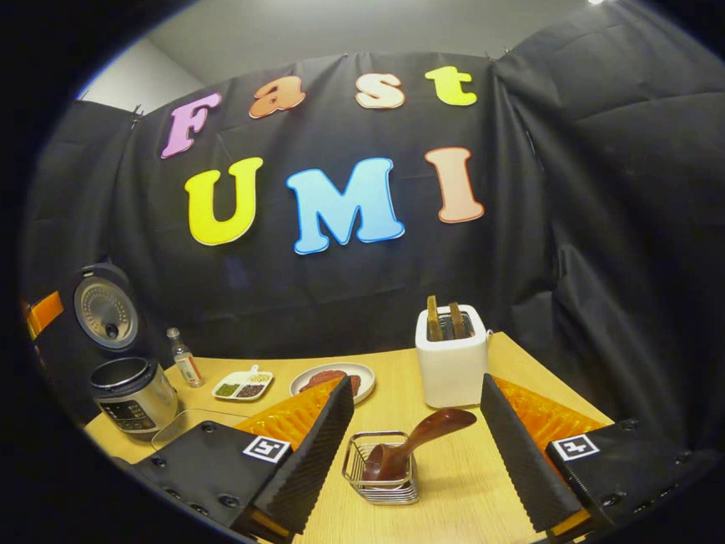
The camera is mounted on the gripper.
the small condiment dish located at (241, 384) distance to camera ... 618 millimetres.
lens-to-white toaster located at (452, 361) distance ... 398 millimetres.
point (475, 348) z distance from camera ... 389 millimetres.
